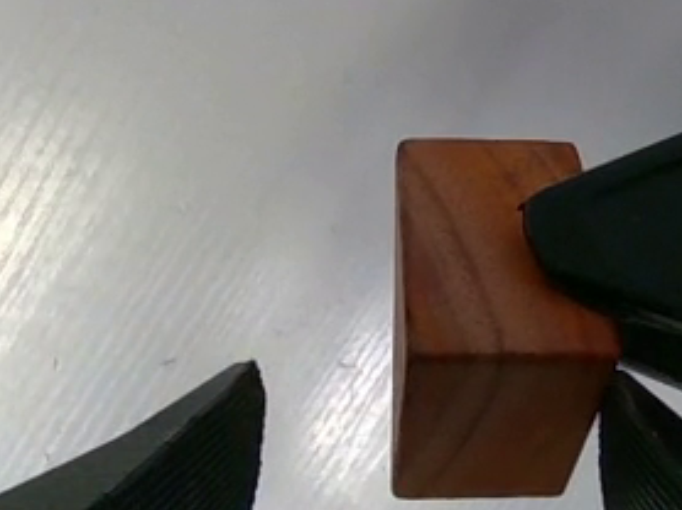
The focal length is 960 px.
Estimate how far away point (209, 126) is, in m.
0.292
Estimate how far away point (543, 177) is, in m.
0.151
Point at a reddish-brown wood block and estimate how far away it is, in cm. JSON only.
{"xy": [506, 361], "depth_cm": 13.0}
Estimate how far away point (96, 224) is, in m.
0.289
